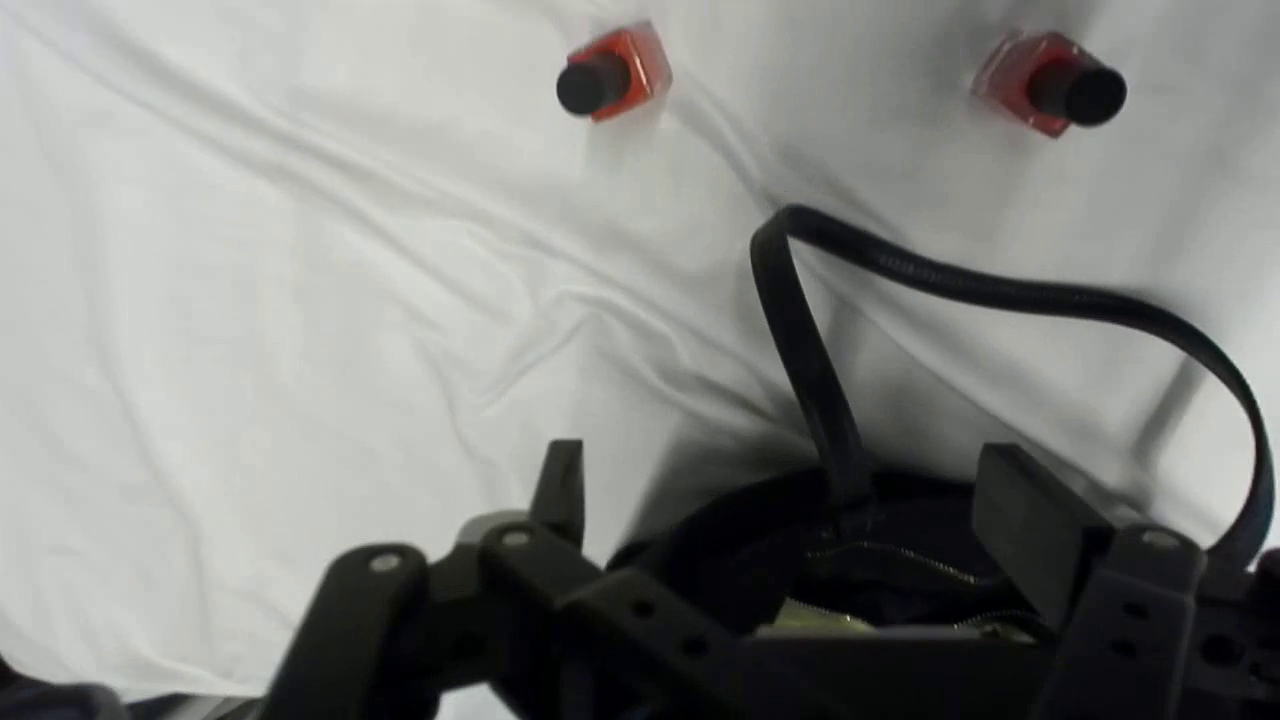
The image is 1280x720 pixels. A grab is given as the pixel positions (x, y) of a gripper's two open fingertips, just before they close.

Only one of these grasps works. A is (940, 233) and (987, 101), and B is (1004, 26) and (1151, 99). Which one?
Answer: B

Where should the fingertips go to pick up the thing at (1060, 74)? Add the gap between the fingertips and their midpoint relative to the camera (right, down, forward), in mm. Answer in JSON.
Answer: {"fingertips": [[1013, 161], [1103, 13]], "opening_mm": 51, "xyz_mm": [141, -94, 252]}

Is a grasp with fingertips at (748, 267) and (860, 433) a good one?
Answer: No

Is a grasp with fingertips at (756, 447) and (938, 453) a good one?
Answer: Yes

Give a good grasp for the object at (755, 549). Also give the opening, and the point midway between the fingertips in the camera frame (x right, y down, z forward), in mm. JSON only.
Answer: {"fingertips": [[785, 452], [899, 489]], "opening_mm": 46, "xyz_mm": [76, 41, 282]}

